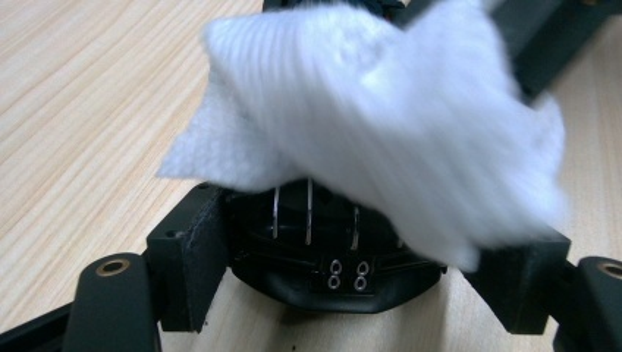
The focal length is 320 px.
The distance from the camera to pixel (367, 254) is 0.07m.
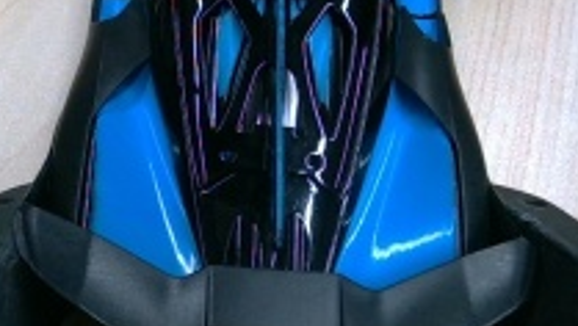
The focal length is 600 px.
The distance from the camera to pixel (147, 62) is 0.08m.
